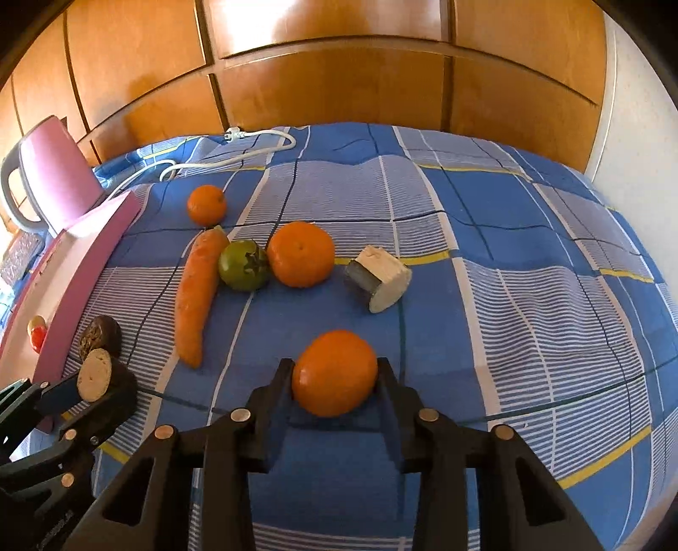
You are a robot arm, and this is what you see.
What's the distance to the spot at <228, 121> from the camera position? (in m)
0.365 metres
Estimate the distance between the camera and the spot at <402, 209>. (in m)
0.201 metres
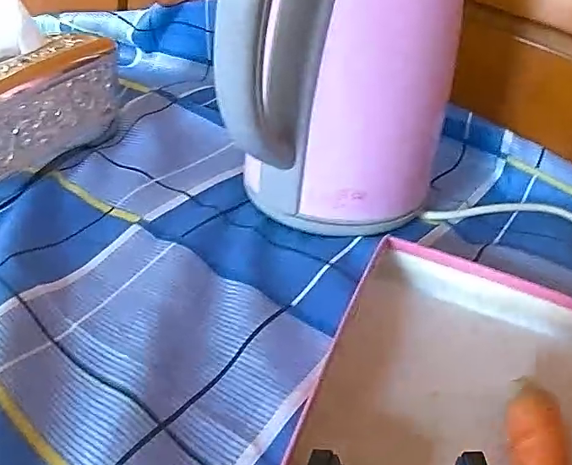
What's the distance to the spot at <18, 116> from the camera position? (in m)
0.366 metres
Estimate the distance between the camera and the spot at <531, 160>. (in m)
0.452 metres
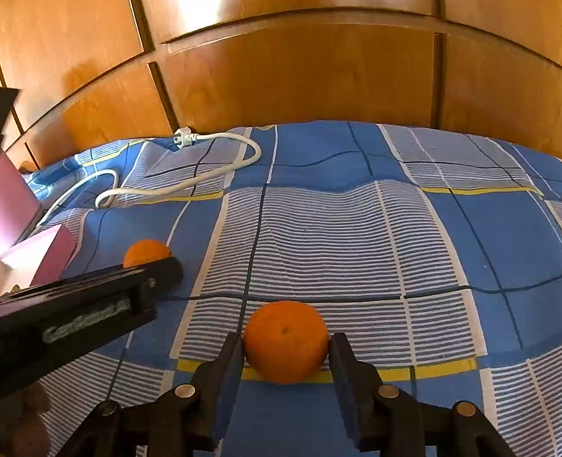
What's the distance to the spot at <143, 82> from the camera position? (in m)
0.323 metres
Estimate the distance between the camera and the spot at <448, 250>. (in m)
0.151 metres
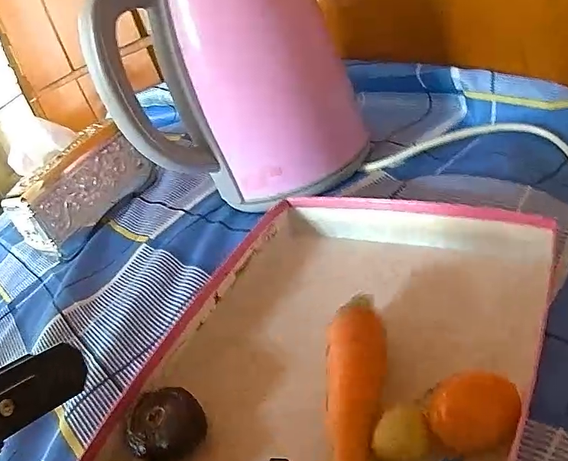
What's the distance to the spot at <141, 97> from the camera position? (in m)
0.836 metres
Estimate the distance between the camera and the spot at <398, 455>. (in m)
0.165 metres
